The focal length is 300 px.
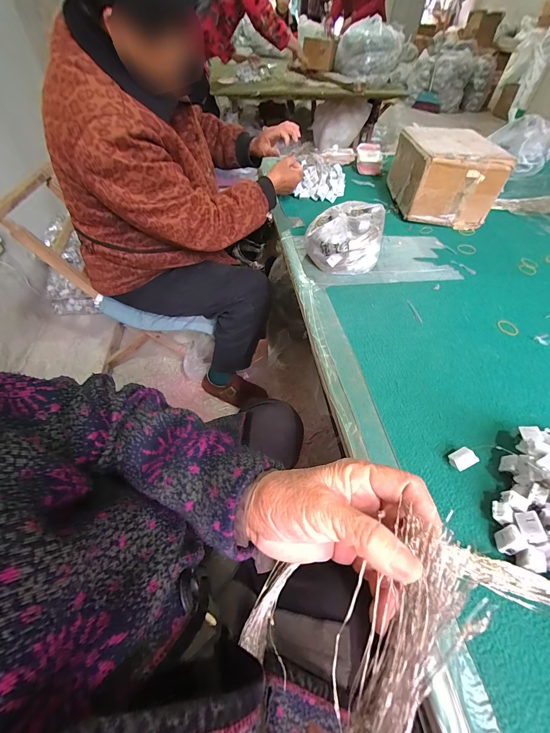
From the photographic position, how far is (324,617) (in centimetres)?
35.0

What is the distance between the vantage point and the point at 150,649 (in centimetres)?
17.5

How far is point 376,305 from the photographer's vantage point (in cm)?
56.9

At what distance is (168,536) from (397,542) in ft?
0.519

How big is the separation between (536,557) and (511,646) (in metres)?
0.083

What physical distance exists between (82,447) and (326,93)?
8.034 ft

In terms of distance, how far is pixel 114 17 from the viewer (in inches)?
17.16

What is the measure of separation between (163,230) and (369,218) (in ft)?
1.402

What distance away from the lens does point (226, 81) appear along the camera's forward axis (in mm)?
1957

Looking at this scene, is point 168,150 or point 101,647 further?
point 168,150

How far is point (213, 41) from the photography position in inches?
64.40

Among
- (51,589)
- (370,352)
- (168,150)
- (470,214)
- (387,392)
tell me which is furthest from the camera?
(470,214)

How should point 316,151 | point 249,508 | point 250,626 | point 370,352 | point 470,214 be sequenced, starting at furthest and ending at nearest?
point 316,151
point 470,214
point 370,352
point 250,626
point 249,508

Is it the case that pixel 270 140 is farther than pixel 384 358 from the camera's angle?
Yes

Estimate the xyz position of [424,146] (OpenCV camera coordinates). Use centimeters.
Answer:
(35.9, -53.2, 71.2)

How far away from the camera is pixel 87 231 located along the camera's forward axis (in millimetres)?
699

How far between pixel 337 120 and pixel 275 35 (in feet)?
2.075

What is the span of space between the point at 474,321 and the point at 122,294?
842mm

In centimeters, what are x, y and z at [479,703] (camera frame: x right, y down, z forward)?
(17.0, 28.0, 25.5)

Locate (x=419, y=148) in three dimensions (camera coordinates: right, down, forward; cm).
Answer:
(35.2, -53.1, 72.0)

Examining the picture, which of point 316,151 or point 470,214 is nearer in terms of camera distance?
point 470,214

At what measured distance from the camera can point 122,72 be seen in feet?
1.882

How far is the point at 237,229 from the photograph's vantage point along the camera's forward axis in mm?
695
